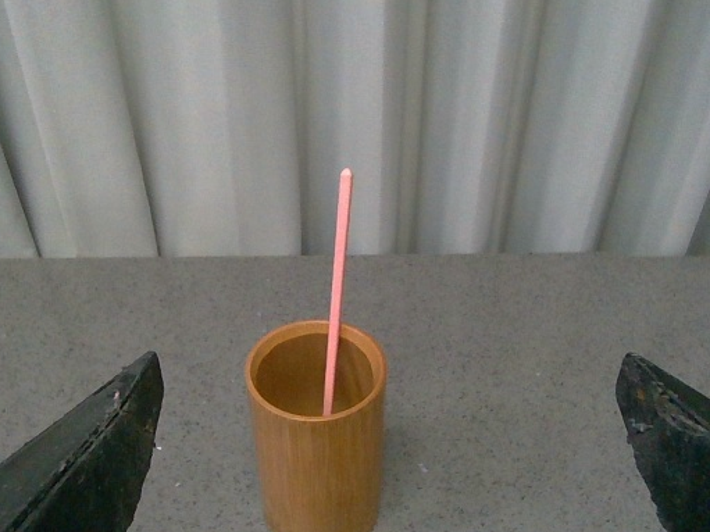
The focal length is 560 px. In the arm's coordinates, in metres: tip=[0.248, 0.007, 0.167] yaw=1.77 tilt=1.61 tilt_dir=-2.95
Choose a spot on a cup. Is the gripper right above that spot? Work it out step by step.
Cup: pixel (320, 461)
Going straight down, the gripper lands: below the picture
Error right in the picture ≈ -0.021 m
Error up in the picture ≈ 0.131 m
Picture right, in the arm's axes = (cos(yaw), sin(yaw)) = (cos(1.77), sin(1.77)) = (-0.198, 0.980)
Picture up, in the arm's axes = (-sin(yaw), cos(yaw)) = (-0.980, -0.198)
Move = error right · picture right + error up · picture up = -0.021 · (-0.198, 0.980) + 0.131 · (-0.980, -0.198) = (-0.124, -0.047) m
Goal = tip + move = (0.248, 0.007) + (-0.124, -0.047) = (0.124, -0.040) m
Length of the move = √((-0.124)² + (-0.047)²) = 0.133 m
Lined up (within 0.02 m)? 0.133 ≥ 0.02, so no
